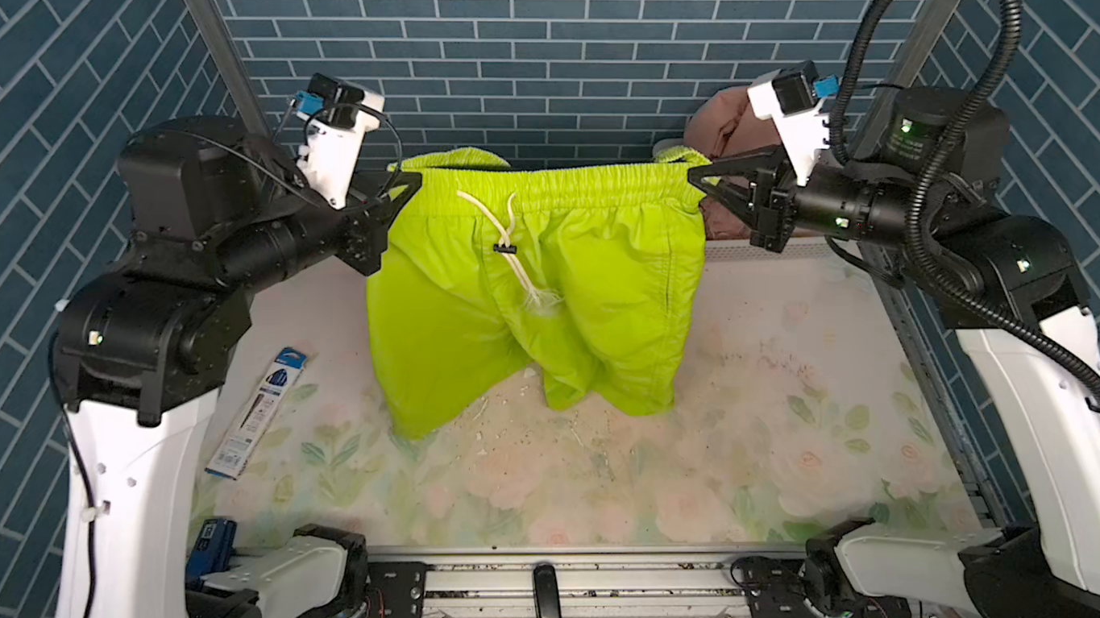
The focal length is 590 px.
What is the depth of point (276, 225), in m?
0.42
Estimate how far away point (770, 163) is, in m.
0.50
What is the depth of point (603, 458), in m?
0.87
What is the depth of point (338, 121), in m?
0.42
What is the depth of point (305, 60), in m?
1.09
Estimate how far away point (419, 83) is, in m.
1.13
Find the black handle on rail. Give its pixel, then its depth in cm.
(547, 596), 71.5 cm
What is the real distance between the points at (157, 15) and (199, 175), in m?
0.71
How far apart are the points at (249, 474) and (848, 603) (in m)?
0.80
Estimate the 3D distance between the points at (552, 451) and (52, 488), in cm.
61.2
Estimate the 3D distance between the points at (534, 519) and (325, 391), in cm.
37.4
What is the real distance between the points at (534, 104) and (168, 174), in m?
0.87
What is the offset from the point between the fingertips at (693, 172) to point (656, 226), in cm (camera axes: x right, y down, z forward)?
-2.9, 5.1, 3.5
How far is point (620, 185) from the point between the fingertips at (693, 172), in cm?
7.1
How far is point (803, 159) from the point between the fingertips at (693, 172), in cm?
10.5
